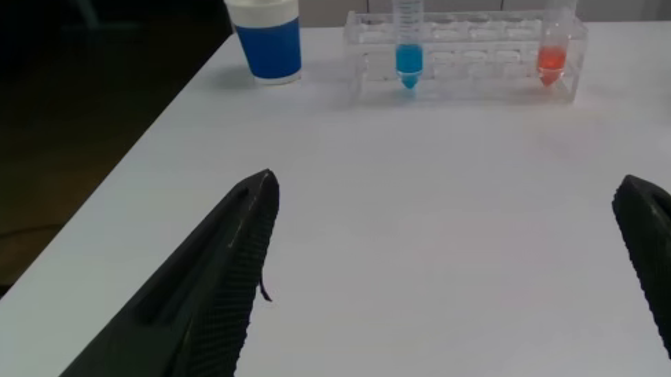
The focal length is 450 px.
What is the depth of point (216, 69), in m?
0.553
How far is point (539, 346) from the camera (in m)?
0.252
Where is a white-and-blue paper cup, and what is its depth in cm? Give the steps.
Location: (264, 6)
Endpoints: (238, 36), (299, 33)
Size in the image = √((299 - 238)² + (36 - 33)²) = 61 px
True size ≈ 6.4 cm
Depth = focal length × true size / size in the image = 450 × 6.4 / 61 = 47.2 cm
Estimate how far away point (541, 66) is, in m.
0.454
